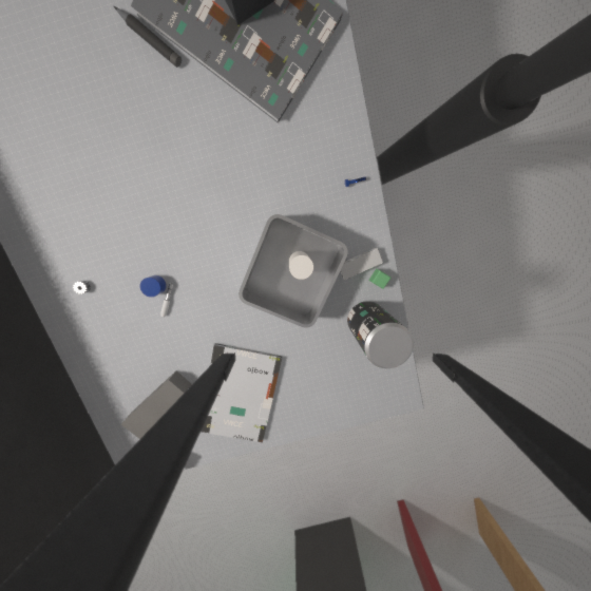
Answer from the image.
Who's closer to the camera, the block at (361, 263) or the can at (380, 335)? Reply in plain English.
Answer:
I'd say the can.
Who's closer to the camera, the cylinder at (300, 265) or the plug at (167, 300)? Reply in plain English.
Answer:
I'd say the cylinder.
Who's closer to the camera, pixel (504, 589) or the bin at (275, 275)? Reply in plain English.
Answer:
I'd say the bin at (275, 275).
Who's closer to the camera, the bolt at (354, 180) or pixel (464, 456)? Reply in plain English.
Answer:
I'd say the bolt at (354, 180).
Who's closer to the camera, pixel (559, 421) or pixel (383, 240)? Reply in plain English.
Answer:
I'd say pixel (383, 240).
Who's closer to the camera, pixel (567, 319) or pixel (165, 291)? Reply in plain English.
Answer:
I'd say pixel (165, 291).
